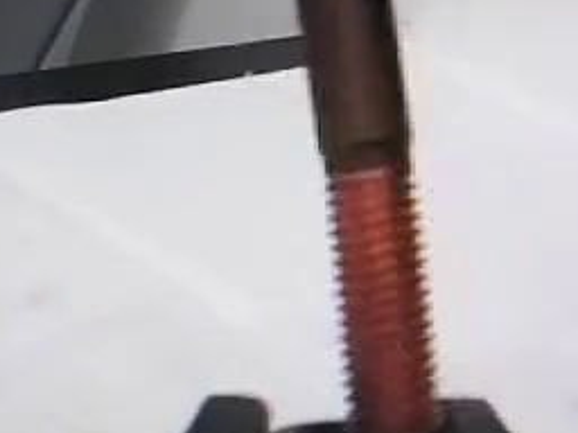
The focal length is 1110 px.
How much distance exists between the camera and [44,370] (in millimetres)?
405

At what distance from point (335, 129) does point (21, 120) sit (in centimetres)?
51.5

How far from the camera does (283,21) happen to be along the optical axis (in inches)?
36.09

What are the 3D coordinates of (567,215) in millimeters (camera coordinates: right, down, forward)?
(154, -1, 612)

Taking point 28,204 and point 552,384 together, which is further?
point 28,204

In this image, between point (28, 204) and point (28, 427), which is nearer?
point (28, 427)

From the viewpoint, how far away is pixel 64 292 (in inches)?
17.89

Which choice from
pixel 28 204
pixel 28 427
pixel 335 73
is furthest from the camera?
pixel 28 204

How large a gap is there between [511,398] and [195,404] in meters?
0.128

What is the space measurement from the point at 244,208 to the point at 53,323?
5.63 inches

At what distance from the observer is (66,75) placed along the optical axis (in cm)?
67.4

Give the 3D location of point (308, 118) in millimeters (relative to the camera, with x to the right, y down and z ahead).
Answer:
(12, -60, 673)

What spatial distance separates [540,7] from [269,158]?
26.4cm

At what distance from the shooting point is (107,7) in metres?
1.039

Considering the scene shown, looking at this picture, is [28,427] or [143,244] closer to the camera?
[28,427]

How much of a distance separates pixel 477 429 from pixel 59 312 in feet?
1.152

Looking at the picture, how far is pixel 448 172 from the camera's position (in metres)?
0.638

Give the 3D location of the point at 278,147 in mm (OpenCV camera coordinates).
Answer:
(-6, -39, 627)

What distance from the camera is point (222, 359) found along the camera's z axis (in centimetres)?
43.1

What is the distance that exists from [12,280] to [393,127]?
0.374 m

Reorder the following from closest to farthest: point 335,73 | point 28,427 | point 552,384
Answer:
point 335,73, point 28,427, point 552,384

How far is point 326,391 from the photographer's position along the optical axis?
16.64 inches

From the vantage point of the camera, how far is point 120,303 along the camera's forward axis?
0.455m
